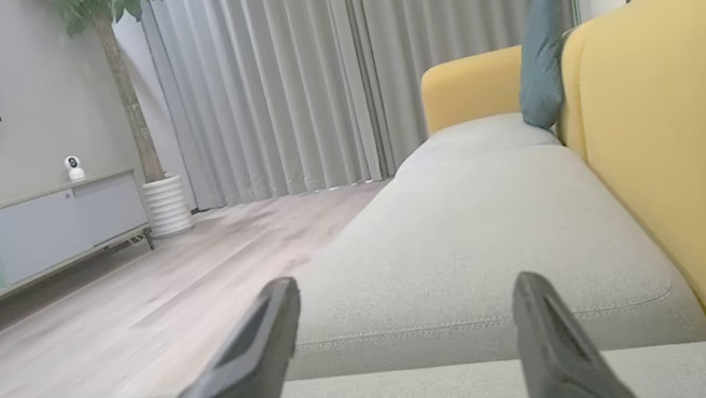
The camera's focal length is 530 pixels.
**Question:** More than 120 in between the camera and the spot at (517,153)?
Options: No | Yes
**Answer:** No

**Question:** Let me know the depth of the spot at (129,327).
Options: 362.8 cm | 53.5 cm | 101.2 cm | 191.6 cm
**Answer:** 191.6 cm

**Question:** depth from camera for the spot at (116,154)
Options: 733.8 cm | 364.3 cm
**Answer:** 364.3 cm

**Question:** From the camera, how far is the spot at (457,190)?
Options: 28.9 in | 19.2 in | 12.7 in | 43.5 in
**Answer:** 43.5 in

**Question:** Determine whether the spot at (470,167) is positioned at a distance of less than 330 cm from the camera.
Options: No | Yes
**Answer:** Yes

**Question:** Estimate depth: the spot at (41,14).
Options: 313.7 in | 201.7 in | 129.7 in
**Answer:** 129.7 in

